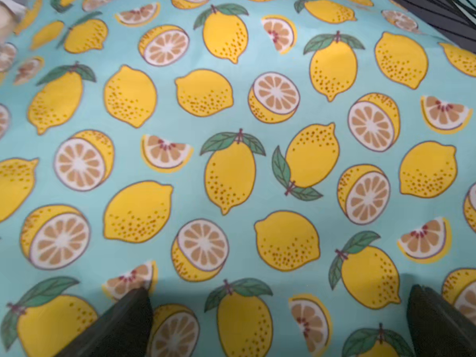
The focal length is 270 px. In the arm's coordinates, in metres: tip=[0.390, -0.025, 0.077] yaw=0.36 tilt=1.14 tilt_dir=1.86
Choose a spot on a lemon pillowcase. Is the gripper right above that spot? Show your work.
Lemon pillowcase: pixel (257, 121)
Spot straight below the gripper: (270, 304)
Gap right in the image ≈ -0.010 m
Gap up in the image ≈ 0.059 m
Image right, in the arm's axes = (cos(yaw), sin(yaw)) = (cos(0.36), sin(0.36)) = (0.936, 0.352)
Image up, in the arm's axes = (-sin(yaw), cos(yaw)) = (-0.352, 0.936)
Move = gap right · image right + gap up · image up = -0.010 · (0.936, 0.352) + 0.059 · (-0.352, 0.936) = (-0.030, 0.052) m
New position = tip + move = (0.390, -0.025) + (-0.030, 0.052) = (0.360, 0.027) m
Distance to move = √((-0.030)² + 0.052²) = 0.060 m
Lined up (within 0.02 m)? 0.060 ≥ 0.02, so no
